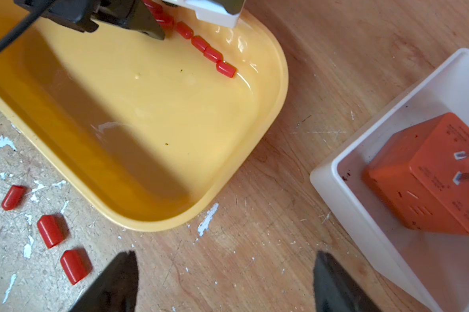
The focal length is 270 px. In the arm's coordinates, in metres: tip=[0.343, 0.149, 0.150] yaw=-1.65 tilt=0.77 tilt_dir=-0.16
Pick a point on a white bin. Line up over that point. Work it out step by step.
White bin: pixel (323, 174)
Spot straight below the gripper: (219, 234)
Error right in the picture ≈ 0.073 m
Error up in the picture ≈ 0.042 m
Picture right, in the arm's axes = (cos(yaw), sin(yaw)) = (cos(-1.65), sin(-1.65)) = (-0.079, -0.997)
Picture up, in the arm's axes = (-sin(yaw), cos(yaw)) = (0.997, -0.079)
Move = error right * picture right + error up * picture up = 0.073 * (-0.079, -0.997) + 0.042 * (0.997, -0.079) = (0.036, -0.076) m
Goal = tip + move = (0.343, 0.149) + (0.036, -0.076) = (0.379, 0.073) m
Length of the move = sqrt(0.036^2 + (-0.076)^2) = 0.084 m
Already lined up (within 0.02 m)? 0.084 >= 0.02, so no
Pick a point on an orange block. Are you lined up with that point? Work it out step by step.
Orange block: pixel (439, 174)
Spot straight below the gripper: (219, 234)
Error right in the picture ≈ 0.147 m
Error up in the picture ≈ 0.041 m
Picture right, in the arm's axes = (cos(yaw), sin(yaw)) = (cos(-1.65), sin(-1.65)) = (-0.079, -0.997)
Picture up, in the arm's axes = (-sin(yaw), cos(yaw)) = (0.997, -0.079)
Move = error right * picture right + error up * picture up = 0.147 * (-0.079, -0.997) + 0.041 * (0.997, -0.079) = (0.029, -0.150) m
Goal = tip + move = (0.343, 0.149) + (0.029, -0.150) = (0.372, -0.001) m
Length of the move = sqrt(0.029^2 + (-0.150)^2) = 0.153 m
Lined up (within 0.02 m)? 0.153 >= 0.02, so no
